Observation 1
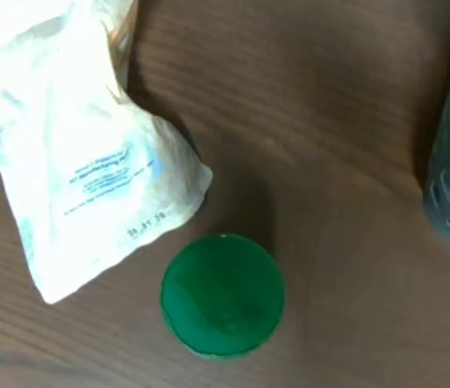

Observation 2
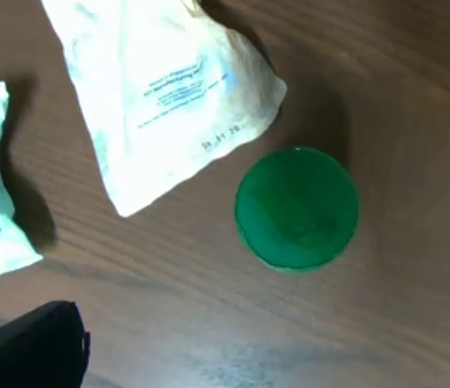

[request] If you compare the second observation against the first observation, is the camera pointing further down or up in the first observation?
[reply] up
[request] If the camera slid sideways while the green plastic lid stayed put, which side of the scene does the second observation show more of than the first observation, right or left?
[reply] left
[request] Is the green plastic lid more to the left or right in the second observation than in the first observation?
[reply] right
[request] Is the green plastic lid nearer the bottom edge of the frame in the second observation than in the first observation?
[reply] no
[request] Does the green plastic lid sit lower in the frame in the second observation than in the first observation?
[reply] no
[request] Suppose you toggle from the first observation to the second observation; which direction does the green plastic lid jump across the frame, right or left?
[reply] right
